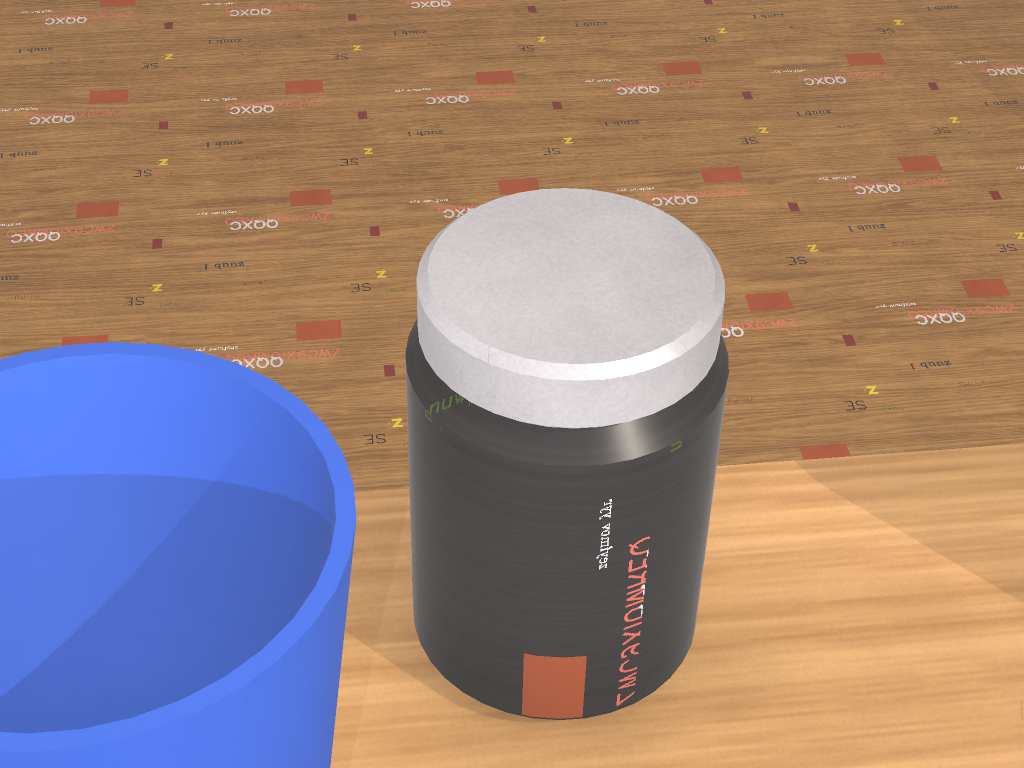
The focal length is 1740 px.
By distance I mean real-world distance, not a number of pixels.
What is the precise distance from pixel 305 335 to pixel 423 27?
1.943ft

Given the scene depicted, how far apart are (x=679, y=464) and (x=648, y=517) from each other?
0.012 metres

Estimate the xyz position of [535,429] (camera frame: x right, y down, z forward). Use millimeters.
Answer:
(4, 8, 310)

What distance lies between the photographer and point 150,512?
303mm

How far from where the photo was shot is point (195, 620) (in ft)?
1.035

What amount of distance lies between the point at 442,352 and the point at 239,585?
0.054 m

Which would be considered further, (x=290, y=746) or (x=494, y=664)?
(x=494, y=664)

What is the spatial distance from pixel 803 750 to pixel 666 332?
10.5 cm

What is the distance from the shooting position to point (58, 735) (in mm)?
227

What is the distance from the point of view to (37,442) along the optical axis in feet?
0.953

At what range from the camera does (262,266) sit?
68.69 inches

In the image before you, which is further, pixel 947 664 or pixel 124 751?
pixel 947 664

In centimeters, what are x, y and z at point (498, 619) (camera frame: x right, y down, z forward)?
(-0.3, 4.6, 34.0)

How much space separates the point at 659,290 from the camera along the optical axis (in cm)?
31.5

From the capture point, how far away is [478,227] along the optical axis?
0.328m

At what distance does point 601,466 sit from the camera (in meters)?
0.309

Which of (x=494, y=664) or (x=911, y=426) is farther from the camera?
(x=911, y=426)
